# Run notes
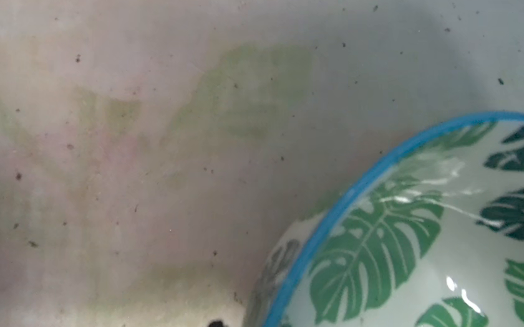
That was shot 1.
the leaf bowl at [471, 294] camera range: 143 mm
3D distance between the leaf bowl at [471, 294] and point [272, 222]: 65 mm
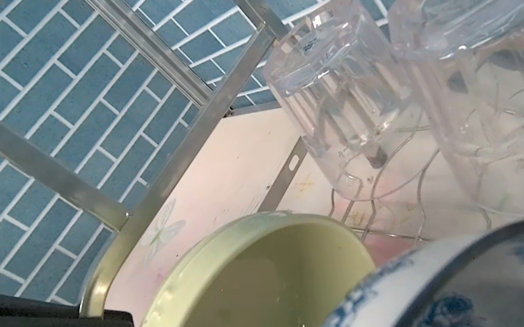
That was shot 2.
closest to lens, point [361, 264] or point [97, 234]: Point [361, 264]
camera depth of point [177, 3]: 571 mm
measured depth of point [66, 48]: 634 mm
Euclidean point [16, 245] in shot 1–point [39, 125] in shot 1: 33 mm
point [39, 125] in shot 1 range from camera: 119 mm
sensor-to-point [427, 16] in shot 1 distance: 144 mm
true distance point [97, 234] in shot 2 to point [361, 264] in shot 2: 591 mm
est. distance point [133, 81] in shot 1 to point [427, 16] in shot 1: 101 mm
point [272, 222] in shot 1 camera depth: 141 mm
